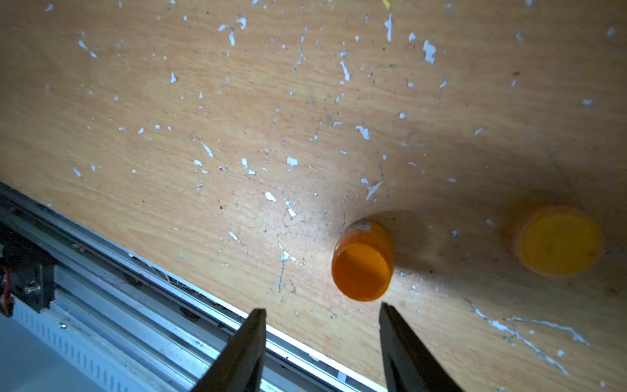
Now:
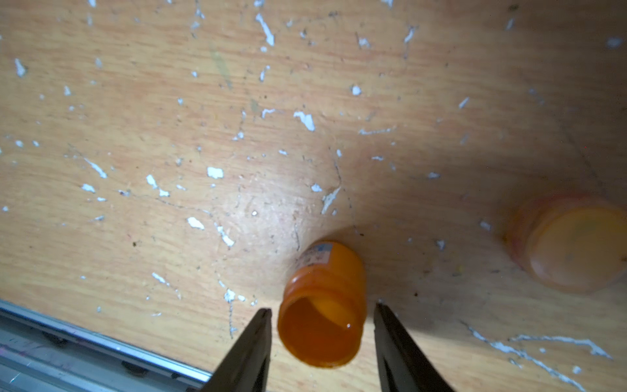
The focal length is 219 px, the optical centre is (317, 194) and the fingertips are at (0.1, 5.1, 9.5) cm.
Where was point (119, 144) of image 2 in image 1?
[227, 134]
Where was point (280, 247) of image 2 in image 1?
[330, 222]
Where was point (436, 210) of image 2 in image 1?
[452, 207]
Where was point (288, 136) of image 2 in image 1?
[349, 141]
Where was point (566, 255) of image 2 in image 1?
[547, 249]
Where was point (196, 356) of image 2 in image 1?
[247, 304]
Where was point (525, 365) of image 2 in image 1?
[516, 344]
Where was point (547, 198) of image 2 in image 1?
[536, 206]
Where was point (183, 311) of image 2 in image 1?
[246, 264]
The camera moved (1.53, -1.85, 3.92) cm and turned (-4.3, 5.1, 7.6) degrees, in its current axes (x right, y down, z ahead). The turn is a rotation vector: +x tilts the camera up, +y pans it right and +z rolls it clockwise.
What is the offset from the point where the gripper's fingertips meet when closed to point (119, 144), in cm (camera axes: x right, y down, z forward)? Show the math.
In image 1: (227, 134)
Lens distortion: small
With the camera's turn undone = (227, 134) rotated by (4.3, -5.1, -7.6) degrees = (192, 128)
Parallax in x = 192 - 119 = 73 px
Pixels from centre = 192 - 317 = -125 px
Depth = (focal length * move right - pixels from centre * move ahead) / parallax = (219 * 1.53 - (-125) * 3.92) / 73 = (335.07 - (-490)) / 73 = 825.07 / 73 = 11.3 cm
Right of the camera: about -10.2 cm
Down from the camera: about -2.4 cm
From the fingertips = (right, down, depth) - fingertips = (-10.2, -2.4, 11.3) - (0.1, 5.1, 9.5) = (-10.3, -7.5, 1.8) cm
Would the fingertips close on that exact spot? no
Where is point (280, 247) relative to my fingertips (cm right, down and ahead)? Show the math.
In image 1: (330, 222)
Lens distortion: small
With the camera's turn undone = (330, 222) rotated by (4.3, -5.1, -7.6) degrees = (313, 205)
Parallax in y = 205 - 247 = -42 px
Pixels from centre = 205 - 194 = 11 px
Depth = (focal length * move down - pixels from centre * move ahead) / parallax = (219 * (-1.85) - 11 * 3.92) / (-42) = (-405.15 - 43.12) / (-42) = -448.27 / (-42) = 10.7 cm
Right of the camera: about -1.8 cm
Down from the camera: about 2.4 cm
From the fingertips = (right, down, depth) - fingertips = (-1.8, 2.4, 10.7) - (0.1, 5.1, 9.5) = (-1.9, -2.7, 1.2) cm
Would the fingertips close on that exact spot? no
